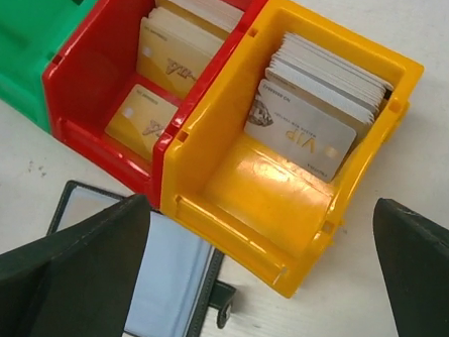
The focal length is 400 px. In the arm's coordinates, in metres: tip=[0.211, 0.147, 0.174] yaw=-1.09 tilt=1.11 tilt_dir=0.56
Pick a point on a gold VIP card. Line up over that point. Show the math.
Gold VIP card: pixel (143, 116)
Spot straight below the gripper: (299, 228)
Offset right in the image ~ -0.140 m
Offset up in the image ~ 0.101 m
Image right, in the arm's axes = (cos(yaw), sin(yaw)) = (cos(-1.09), sin(-1.09)) = (0.462, -0.887)
Image up, in the arm's axes = (-sin(yaw), cos(yaw)) = (0.887, 0.462)
Move = offset right * image right + offset up * image up = -0.140 * (0.462, -0.887) + 0.101 * (0.887, 0.462) = (0.025, 0.171) m
Target = tip + move = (0.211, 0.147) + (0.025, 0.171) = (0.236, 0.318) m
Length of the move = sqrt(0.025**2 + 0.171**2) = 0.173 m
Lined up before moving (within 0.02 m)? 0.173 >= 0.02, so no
